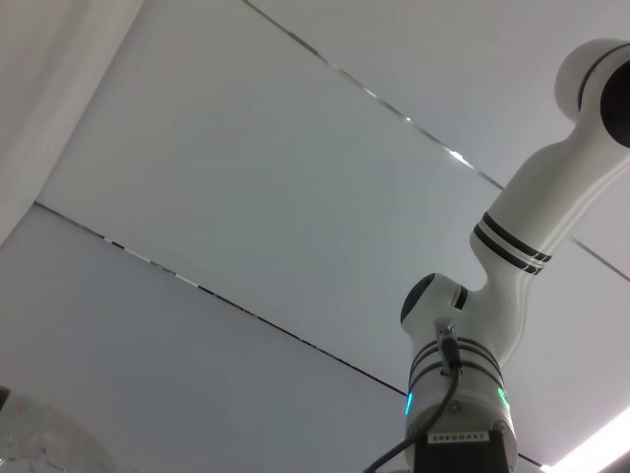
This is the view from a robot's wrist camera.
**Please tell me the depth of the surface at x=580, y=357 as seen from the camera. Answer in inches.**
40.2 inches

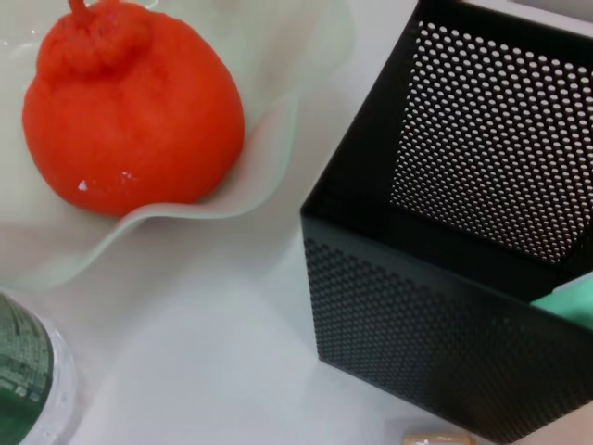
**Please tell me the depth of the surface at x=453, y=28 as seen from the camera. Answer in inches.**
5.7 inches

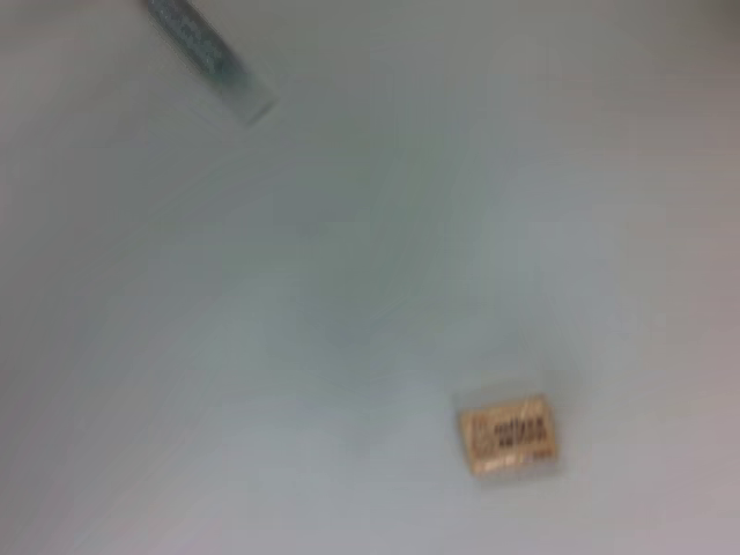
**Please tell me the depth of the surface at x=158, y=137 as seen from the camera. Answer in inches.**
11.3 inches

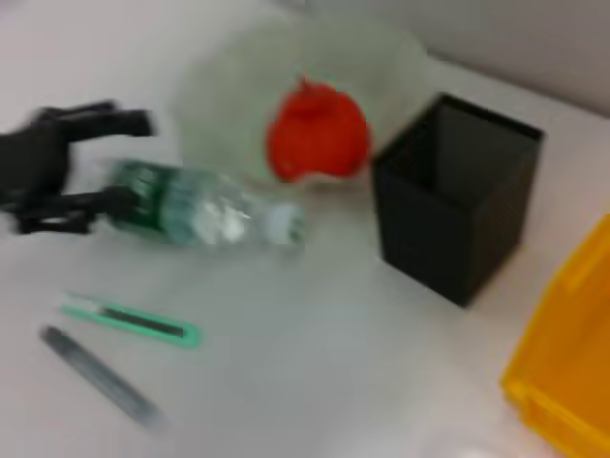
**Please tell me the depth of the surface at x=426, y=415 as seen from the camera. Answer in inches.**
13.9 inches

